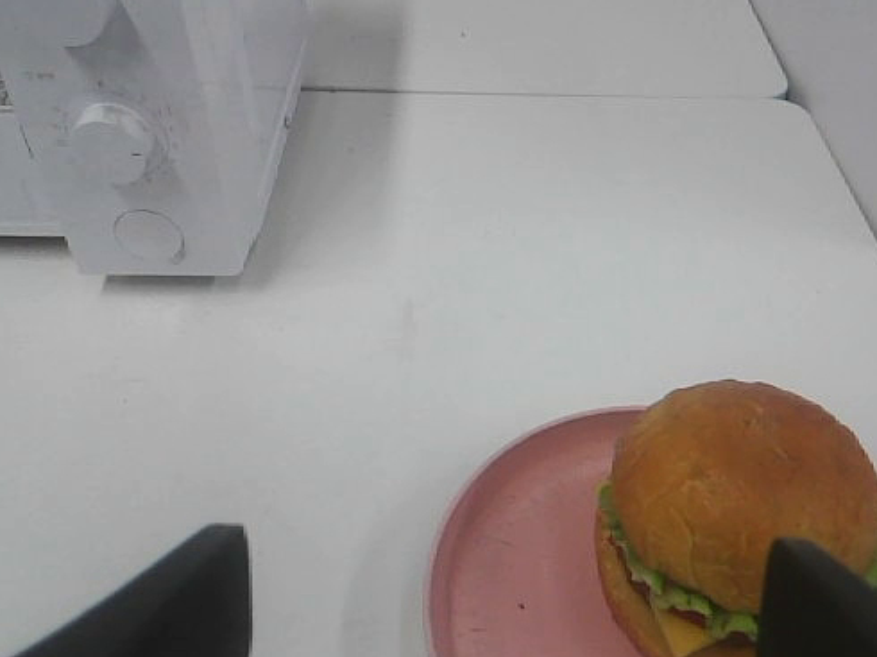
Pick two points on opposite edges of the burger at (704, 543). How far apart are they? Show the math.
Actual size ≈ 12.0 cm
Opposite edges: (612, 617), (849, 430)
Apparent size = √((849 − 612)² + (617 − 430)²) = 302 px
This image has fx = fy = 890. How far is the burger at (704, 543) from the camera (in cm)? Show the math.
Depth = focal length × actual size / apparent size = 890 × 12.0 / 302 = 35.4 cm
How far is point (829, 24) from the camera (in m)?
0.656
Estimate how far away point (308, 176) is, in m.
0.607
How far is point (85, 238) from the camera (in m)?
0.488
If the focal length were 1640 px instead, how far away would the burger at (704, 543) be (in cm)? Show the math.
Depth = focal length × actual size / apparent size = 1640 × 12.0 / 302 = 65.2 cm
